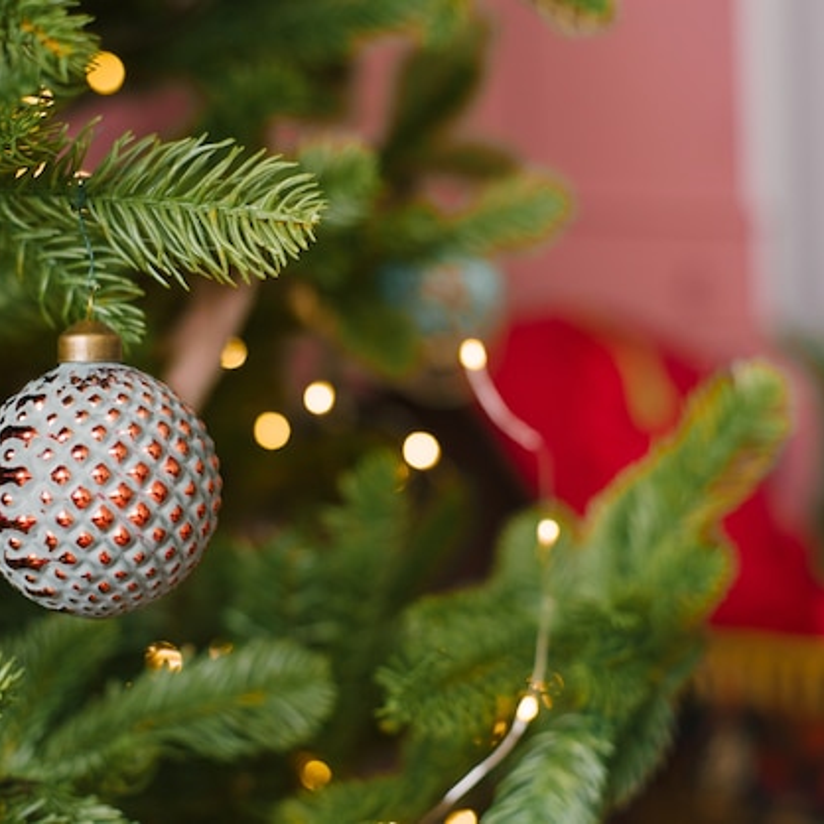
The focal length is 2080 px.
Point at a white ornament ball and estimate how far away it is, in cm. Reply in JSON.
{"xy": [93, 483], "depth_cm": 65.1}
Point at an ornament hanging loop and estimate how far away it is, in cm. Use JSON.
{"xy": [83, 233], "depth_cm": 66.8}
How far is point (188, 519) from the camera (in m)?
0.670
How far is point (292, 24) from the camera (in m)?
0.978
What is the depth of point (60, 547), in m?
0.653
